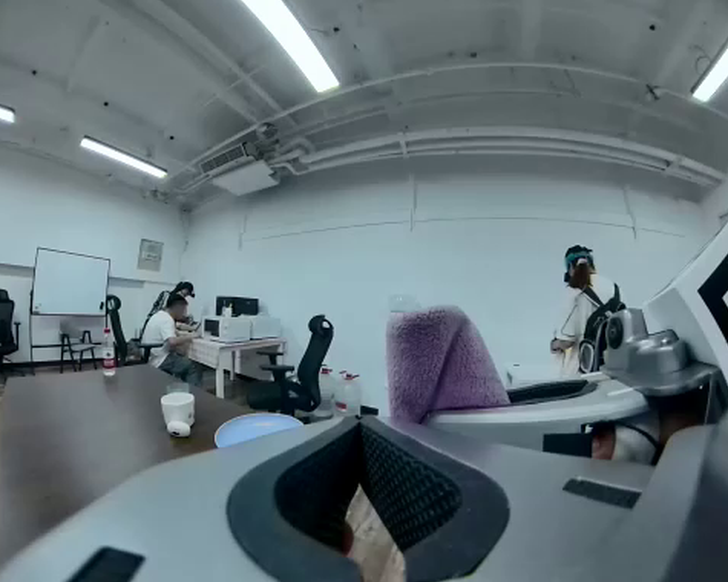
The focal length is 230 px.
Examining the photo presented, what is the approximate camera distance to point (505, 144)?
1.959 metres

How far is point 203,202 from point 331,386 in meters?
4.614

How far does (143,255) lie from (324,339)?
4259 millimetres

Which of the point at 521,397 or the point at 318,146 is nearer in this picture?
the point at 521,397

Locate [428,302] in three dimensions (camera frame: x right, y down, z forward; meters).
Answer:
(0.695, 0.120, 2.456)

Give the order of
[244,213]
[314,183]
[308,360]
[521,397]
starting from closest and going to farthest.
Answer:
[521,397], [308,360], [314,183], [244,213]

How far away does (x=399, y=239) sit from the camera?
106.48 inches

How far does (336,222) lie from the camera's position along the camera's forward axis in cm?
302.6

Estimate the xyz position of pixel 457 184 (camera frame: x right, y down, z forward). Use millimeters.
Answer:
(1109, -1277, 2560)

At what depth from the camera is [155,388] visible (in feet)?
2.384

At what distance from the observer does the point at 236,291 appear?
11.323ft

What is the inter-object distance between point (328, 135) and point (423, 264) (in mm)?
2118

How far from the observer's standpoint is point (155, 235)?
3.586 m

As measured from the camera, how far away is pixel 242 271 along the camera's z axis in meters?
3.470

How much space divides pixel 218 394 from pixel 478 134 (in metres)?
3.626

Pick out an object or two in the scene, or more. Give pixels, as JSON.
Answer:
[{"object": "cloth", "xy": [445, 360]}]

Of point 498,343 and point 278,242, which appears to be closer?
point 498,343

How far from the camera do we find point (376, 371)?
245.8 cm
